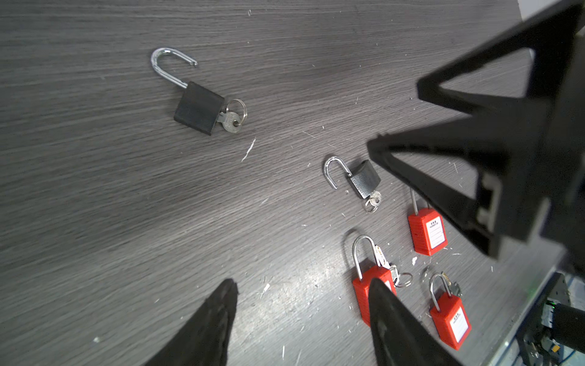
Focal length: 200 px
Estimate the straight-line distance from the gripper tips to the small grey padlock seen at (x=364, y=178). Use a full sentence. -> The Euclidean distance from the gripper fingertips to the small grey padlock seen at (x=364, y=178) is 164 mm.
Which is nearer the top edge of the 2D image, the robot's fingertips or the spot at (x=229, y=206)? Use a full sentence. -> The spot at (x=229, y=206) is nearer the top of the 2D image than the robot's fingertips.
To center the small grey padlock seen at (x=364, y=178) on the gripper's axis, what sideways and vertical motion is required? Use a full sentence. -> To line the gripper up with the small grey padlock seen at (x=364, y=178) in its own frame, it should move 76 mm right and 20 mm down.
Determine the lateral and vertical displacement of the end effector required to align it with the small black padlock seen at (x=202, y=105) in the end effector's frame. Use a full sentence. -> Aligning the claw with the small black padlock seen at (x=202, y=105) in the gripper frame takes 76 mm left and 61 mm up.
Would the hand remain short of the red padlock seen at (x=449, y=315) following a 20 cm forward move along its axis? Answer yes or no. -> no
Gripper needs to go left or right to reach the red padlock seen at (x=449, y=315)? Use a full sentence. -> Horizontally, the red padlock seen at (x=449, y=315) is offset from the gripper to the right.
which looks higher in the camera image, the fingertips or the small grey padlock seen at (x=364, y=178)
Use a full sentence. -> In the camera image, the small grey padlock seen at (x=364, y=178) appears higher than the fingertips.
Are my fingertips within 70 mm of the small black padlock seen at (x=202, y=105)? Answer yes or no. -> no
